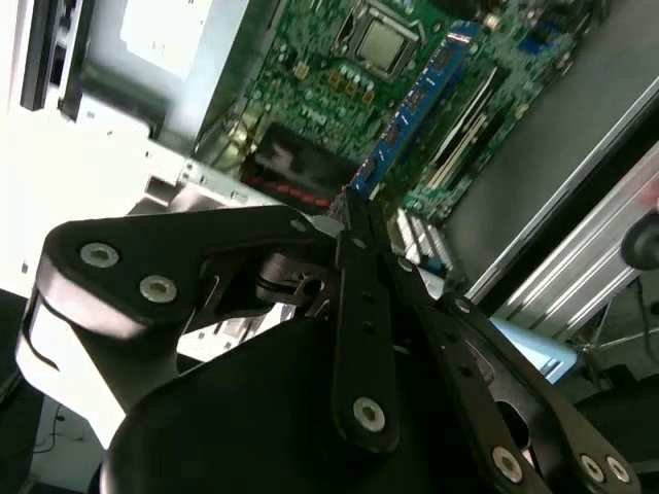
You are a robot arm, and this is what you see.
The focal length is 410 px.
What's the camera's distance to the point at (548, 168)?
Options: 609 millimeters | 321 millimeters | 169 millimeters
321 millimeters
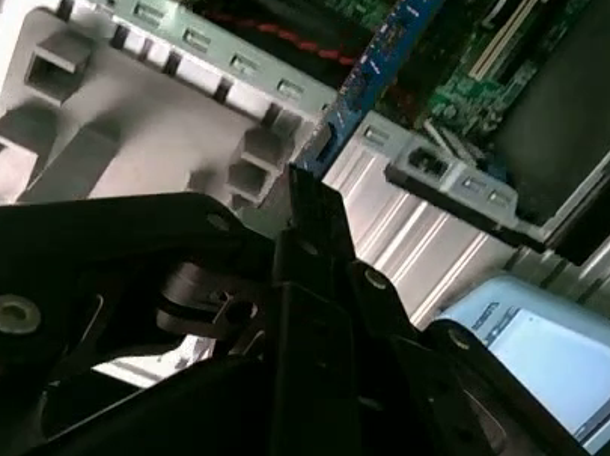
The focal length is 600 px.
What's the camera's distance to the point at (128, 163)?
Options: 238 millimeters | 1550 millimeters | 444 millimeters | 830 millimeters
444 millimeters
